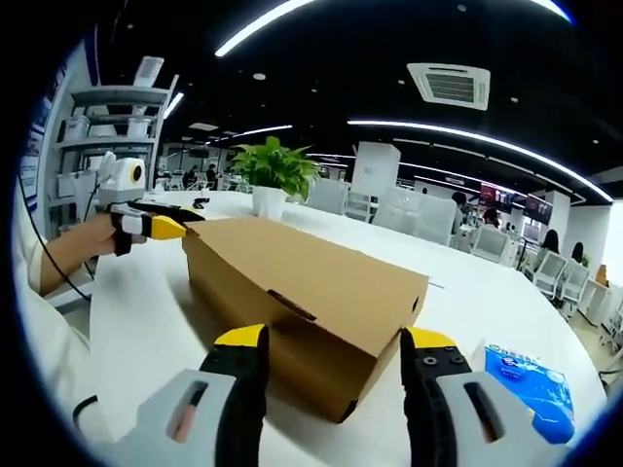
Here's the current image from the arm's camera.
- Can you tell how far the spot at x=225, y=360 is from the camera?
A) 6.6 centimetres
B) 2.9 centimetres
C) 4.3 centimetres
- A) 6.6 centimetres
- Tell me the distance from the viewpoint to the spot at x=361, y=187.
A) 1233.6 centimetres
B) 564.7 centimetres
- B) 564.7 centimetres
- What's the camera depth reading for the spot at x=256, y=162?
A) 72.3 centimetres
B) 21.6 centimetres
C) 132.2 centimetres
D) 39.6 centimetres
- A) 72.3 centimetres
